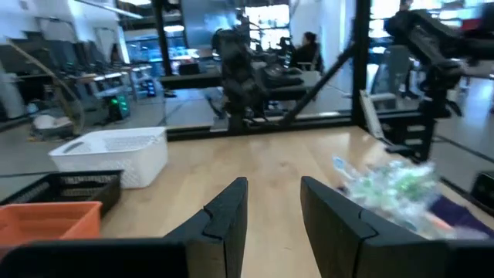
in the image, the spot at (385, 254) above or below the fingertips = below
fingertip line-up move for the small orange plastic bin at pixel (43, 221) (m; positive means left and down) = [0.31, 0.18]
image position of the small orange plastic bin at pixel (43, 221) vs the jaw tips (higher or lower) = lower
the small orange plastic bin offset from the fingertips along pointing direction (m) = 0.21
